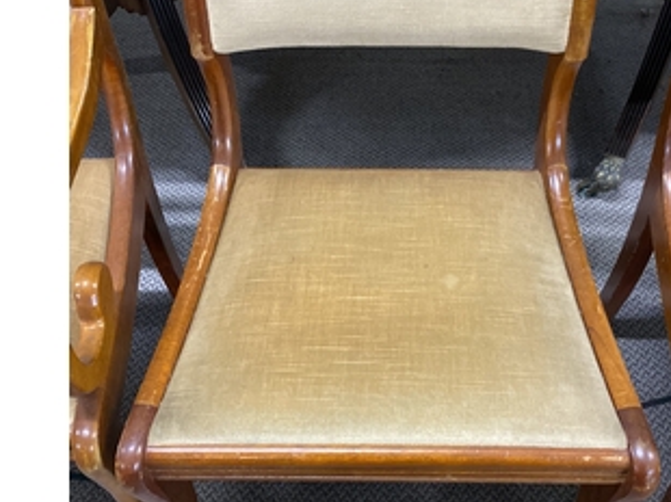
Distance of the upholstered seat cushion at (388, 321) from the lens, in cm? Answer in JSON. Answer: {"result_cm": 121.9}
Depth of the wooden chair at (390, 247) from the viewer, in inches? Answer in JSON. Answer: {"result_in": 51.3}
